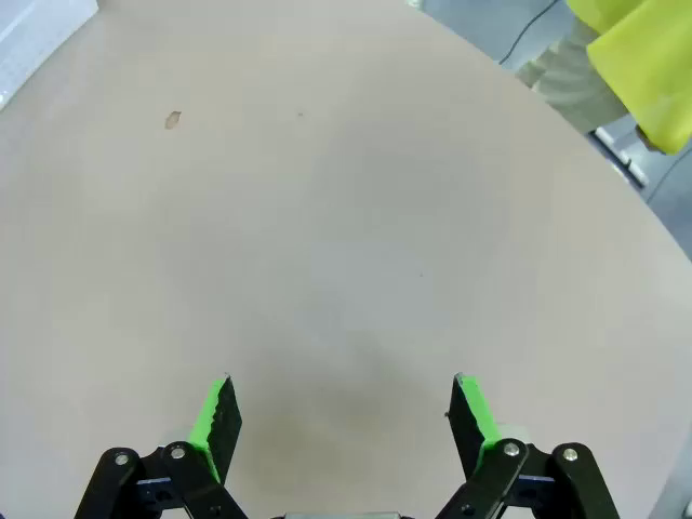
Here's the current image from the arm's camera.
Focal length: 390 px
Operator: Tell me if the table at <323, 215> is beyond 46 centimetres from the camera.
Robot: no
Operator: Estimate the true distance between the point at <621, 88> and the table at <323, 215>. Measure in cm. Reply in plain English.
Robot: I get 53.3 centimetres.
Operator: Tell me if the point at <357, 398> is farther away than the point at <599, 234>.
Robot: no
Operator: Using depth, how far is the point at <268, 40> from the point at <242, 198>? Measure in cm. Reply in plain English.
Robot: About 14.4 centimetres, straight-line.
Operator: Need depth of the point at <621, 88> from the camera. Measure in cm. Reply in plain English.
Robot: The camera is 44.9 centimetres from the point at <621, 88>.
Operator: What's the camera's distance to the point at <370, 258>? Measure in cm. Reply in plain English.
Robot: The point at <370, 258> sits about 26.4 centimetres away.
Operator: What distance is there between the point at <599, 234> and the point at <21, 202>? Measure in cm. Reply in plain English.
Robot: It's about 48.8 centimetres.
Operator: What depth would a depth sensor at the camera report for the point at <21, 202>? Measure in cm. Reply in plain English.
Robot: 22.9 centimetres, roughly.
